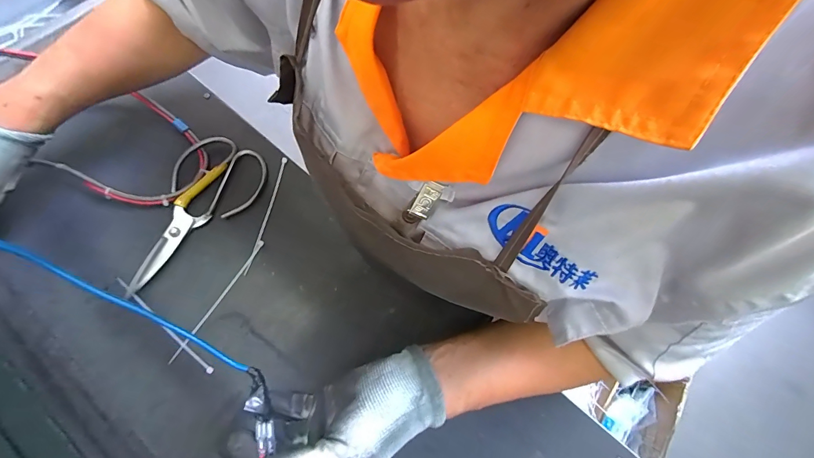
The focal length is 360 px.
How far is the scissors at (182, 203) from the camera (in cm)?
40.9
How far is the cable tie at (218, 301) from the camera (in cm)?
38.1
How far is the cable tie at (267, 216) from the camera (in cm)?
41.5
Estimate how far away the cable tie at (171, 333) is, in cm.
36.6
